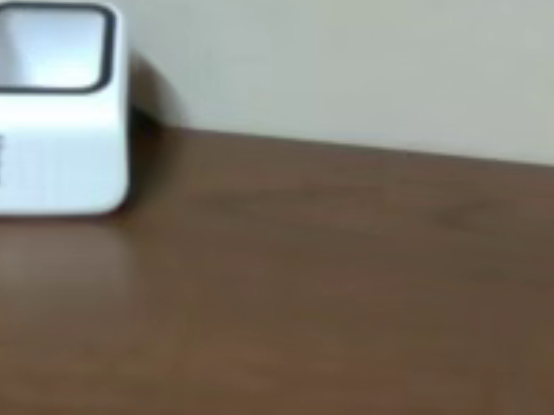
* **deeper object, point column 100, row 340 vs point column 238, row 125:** point column 238, row 125
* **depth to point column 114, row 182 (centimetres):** 50.9
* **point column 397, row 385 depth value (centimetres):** 38.9
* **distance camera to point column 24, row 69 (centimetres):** 53.5
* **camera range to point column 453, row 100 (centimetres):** 59.6
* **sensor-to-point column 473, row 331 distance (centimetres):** 42.5
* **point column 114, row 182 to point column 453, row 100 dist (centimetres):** 22.6
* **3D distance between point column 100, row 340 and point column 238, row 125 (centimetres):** 25.0
